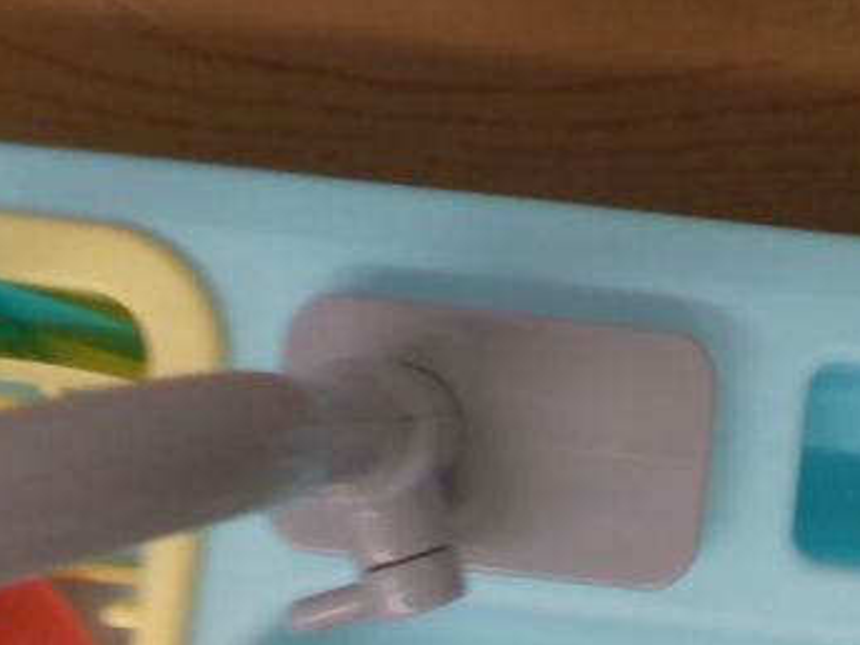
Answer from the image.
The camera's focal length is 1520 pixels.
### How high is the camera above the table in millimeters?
401

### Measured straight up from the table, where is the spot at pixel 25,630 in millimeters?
59

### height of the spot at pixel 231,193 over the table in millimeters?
101

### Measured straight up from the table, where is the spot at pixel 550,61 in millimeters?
0

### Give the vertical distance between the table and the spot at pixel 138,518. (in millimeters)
246

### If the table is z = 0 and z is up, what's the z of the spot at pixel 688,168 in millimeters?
0

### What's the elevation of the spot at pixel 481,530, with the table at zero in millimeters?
114

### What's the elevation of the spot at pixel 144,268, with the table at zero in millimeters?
106

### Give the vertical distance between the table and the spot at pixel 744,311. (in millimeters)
100

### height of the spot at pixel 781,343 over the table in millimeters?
99

